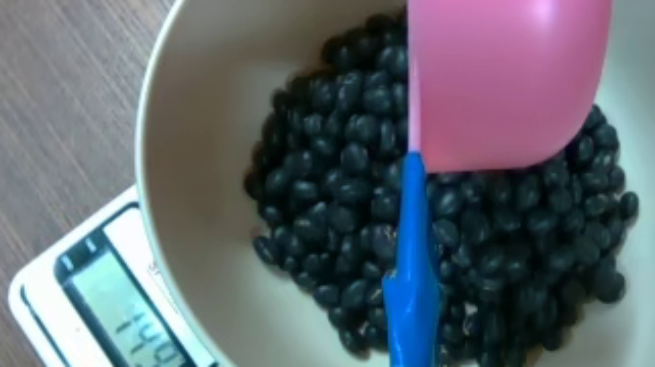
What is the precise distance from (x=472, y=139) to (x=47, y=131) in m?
0.215

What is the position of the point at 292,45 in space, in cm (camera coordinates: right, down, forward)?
(-1.0, -4.4, 22.2)

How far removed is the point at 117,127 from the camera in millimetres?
289

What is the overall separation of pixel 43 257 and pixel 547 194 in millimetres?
183

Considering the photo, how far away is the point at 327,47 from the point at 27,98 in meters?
0.140

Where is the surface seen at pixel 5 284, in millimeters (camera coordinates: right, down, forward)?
(-124, 40, 274)

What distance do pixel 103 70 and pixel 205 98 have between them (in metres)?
0.117

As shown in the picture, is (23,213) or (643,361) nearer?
(643,361)

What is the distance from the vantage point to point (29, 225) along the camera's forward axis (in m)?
0.280

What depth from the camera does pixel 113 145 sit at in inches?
11.29

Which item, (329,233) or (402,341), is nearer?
(402,341)

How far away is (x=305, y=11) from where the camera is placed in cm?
21.7

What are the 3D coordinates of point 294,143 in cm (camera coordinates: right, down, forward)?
(-1.0, -1.2, 22.1)

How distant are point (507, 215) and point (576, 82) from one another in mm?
89

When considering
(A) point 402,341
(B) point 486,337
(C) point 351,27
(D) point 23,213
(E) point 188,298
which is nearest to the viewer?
(A) point 402,341

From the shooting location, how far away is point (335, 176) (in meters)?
0.210

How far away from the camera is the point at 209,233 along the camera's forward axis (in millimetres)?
195

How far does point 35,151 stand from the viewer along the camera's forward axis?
0.948 feet

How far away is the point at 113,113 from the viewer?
0.955ft

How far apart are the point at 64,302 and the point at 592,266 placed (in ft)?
0.612

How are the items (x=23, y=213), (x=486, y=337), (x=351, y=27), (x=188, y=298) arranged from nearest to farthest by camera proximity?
(x=188, y=298)
(x=486, y=337)
(x=351, y=27)
(x=23, y=213)

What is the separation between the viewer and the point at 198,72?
0.193 m

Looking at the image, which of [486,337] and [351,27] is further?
[351,27]
